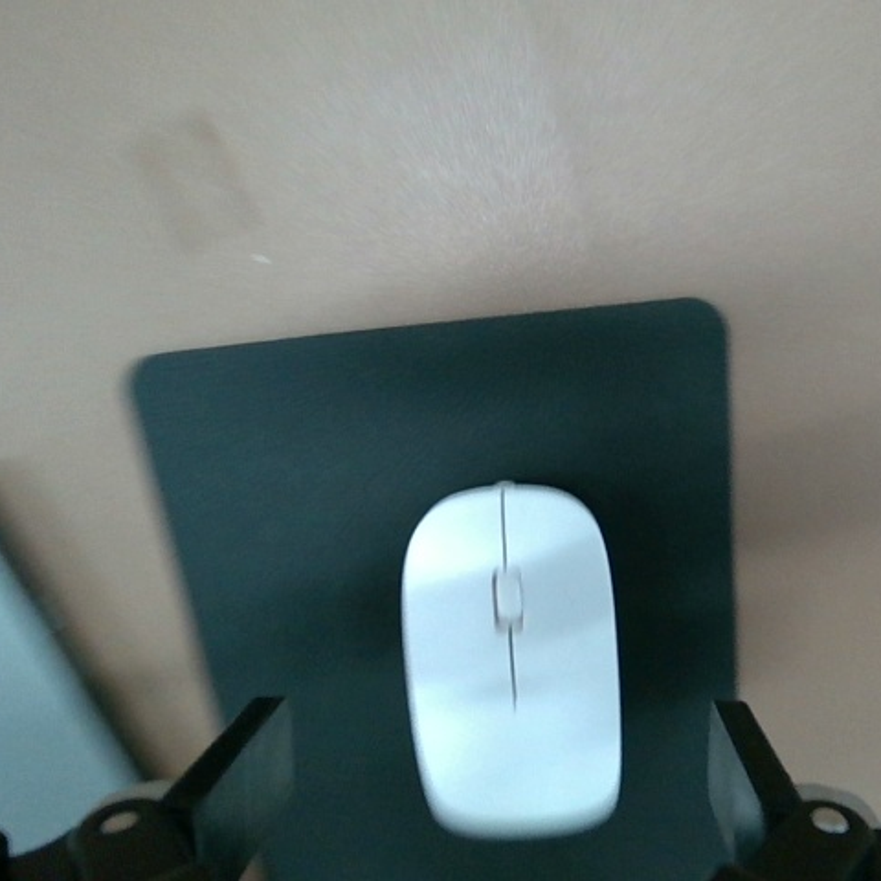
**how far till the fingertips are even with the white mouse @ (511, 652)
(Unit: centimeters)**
The white mouse @ (511, 652) is 2.9 cm ahead.

